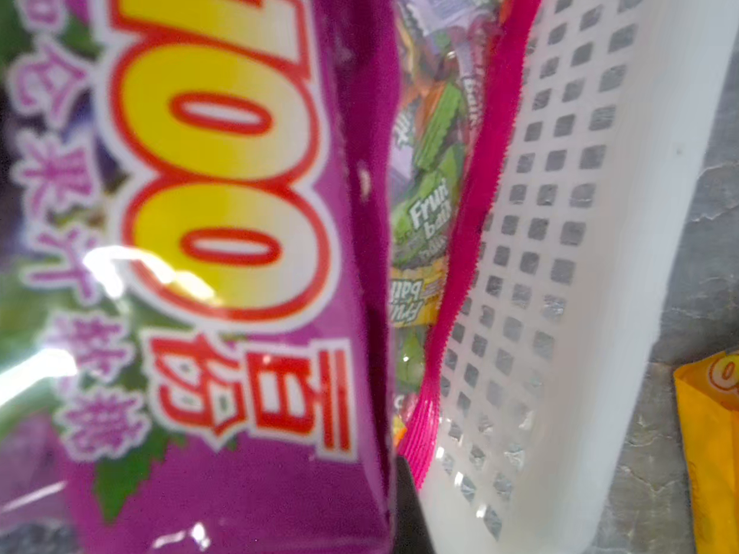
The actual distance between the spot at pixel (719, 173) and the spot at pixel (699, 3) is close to 16.1 centimeters.
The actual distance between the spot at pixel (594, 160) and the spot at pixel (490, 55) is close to 5.2 centimeters.
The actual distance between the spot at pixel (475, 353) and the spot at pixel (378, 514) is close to 8.8 centimeters.
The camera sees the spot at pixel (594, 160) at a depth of 11.2 centimeters.
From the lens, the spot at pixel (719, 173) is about 21.0 centimeters away.
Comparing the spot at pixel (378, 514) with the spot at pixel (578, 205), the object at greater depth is the spot at pixel (578, 205).
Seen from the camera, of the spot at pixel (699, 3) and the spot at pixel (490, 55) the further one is the spot at pixel (490, 55).
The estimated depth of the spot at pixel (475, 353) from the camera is 14.4 centimeters.
